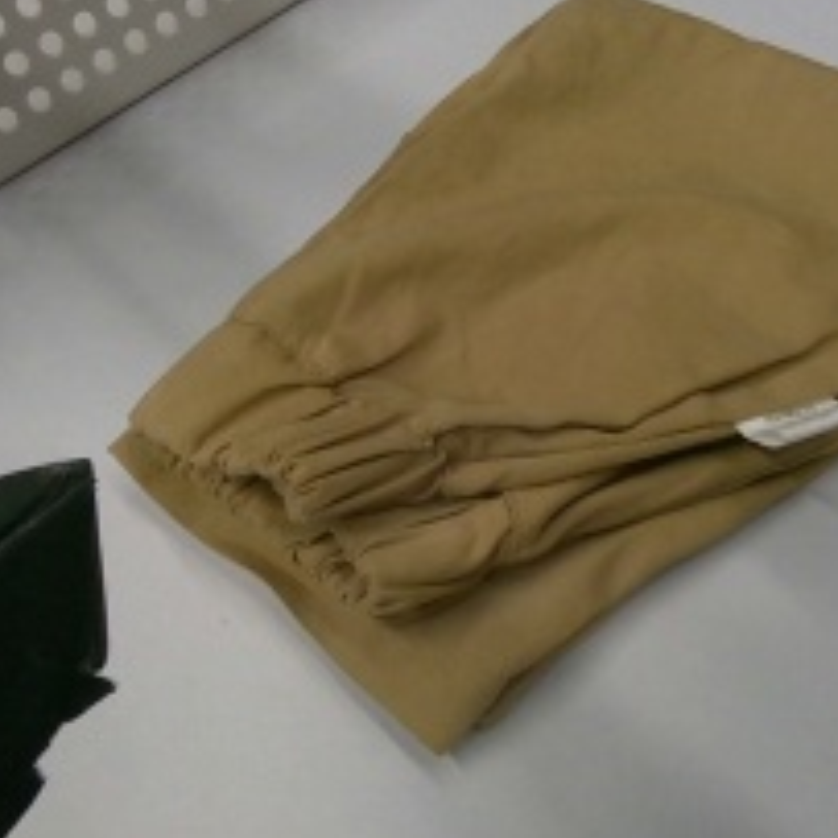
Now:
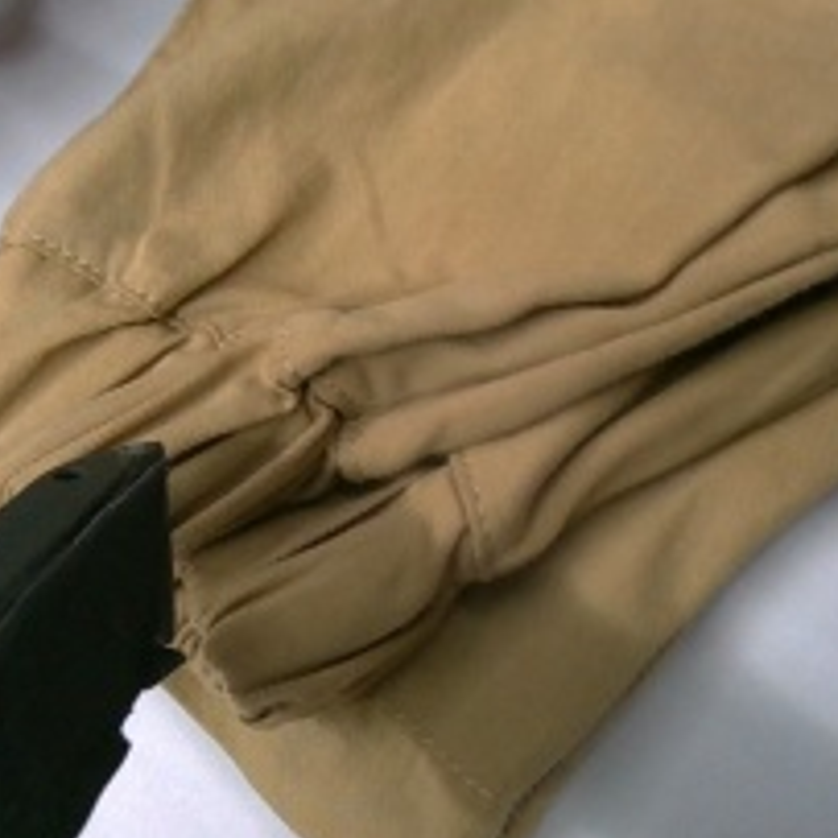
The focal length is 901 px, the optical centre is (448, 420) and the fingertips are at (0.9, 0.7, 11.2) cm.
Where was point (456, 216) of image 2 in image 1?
[514, 367]
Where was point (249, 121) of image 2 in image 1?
[403, 285]
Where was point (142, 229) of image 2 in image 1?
[325, 331]
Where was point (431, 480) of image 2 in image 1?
[492, 502]
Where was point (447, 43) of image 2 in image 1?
[526, 271]
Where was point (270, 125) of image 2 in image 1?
[414, 290]
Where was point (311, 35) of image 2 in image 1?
[451, 248]
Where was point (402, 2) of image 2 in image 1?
[507, 242]
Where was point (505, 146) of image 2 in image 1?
[551, 335]
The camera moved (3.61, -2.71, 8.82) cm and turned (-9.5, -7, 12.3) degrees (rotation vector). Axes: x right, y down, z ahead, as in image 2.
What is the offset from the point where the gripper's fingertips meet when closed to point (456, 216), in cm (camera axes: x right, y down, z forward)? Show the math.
Same point in image 1: (514, 367)
Lens distortion: small
With the camera's turn undone = (514, 367) rotated by (9.5, 7, -12.3) degrees = (599, 187)
Disparity in x = 599 - 456 = 143 px
Pixels from centre = 599 - 448 = 151 px
Depth = (focal length × move right - pixels from centre × move ahead) / disparity = (901 × 3.61 - 151 × 8.82) / 143 = (3252.61 - 1331.82) / 143 = 1920.79 / 143 = 13.4 cm
Right of the camera = (x - centre x) × depth / focal length = (456 - 448) × 13.4 / 901 = 0.1 cm
Down from the camera = (y - centre y) × depth / focal length = (216 - 420) × 13.4 / 901 = -3.0 cm
From the fingertips = (right, down, depth) - fingertips = (0.1, -3.0, 13.4) - (0.9, 0.7, 11.2) = (-0.8, -3.7, 2.2) cm
Between the fingers? no
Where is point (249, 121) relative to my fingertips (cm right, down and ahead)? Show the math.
Same point in image 1: (403, 285)
Lens distortion: small
With the camera's turn undone = (403, 285) rotated by (9.5, 7, -12.3) degrees = (468, 129)
Disparity in x = 468 - 249 = 219 px
Pixels from centre = 468 - 448 = 20 px
Depth = (focal length × move right - pixels from centre × move ahead) / disparity = (901 × 3.61 - 20 × 8.82) / 219 = (3252.61 - 176.4) / 219 = 3076.21 / 219 = 14.0 cm
Right of the camera = (x - centre x) × depth / focal length = (249 - 448) × 14.0 / 901 = -3.1 cm
Down from the camera = (y - centre y) × depth / focal length = (121 - 420) × 14.0 / 901 = -4.6 cm
From the fingertips = (right, down, depth) - fingertips = (-3.1, -4.6, 14.0) - (0.9, 0.7, 11.2) = (-4.0, -5.3, 2.8) cm
Between the fingers? no
